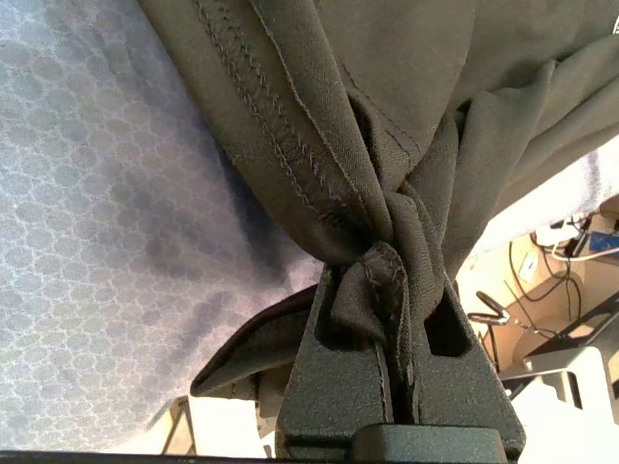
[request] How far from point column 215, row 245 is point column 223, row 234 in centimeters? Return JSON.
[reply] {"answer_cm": 0.5}
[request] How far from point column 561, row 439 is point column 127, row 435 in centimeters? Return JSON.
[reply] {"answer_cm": 36.1}
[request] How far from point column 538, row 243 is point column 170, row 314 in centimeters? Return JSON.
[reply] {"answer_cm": 123.2}
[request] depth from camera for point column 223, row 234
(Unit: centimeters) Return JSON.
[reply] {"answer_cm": 16.5}
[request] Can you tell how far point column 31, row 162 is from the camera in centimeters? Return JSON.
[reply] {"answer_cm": 12.9}
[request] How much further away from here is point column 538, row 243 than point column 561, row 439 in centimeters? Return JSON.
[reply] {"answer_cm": 81.5}
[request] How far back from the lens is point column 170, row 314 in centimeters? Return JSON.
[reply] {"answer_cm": 16.7}
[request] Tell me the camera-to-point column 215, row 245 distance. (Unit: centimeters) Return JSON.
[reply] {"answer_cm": 16.5}
